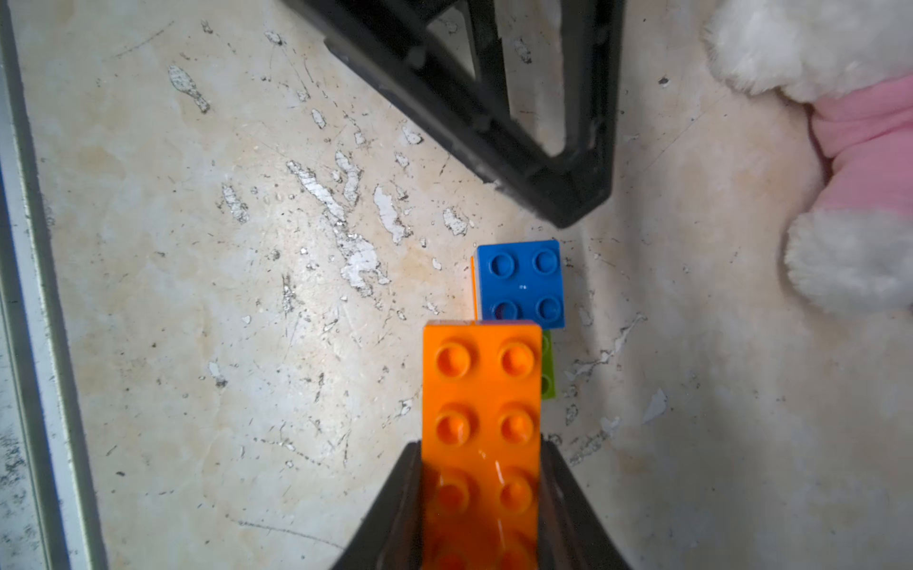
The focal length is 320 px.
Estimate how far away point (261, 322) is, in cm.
17.0
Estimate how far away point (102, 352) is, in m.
0.164
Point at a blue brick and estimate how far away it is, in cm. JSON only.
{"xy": [518, 270], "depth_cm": 12.3}
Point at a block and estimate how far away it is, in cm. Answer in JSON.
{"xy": [480, 359], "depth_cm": 8.3}
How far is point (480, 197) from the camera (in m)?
0.180
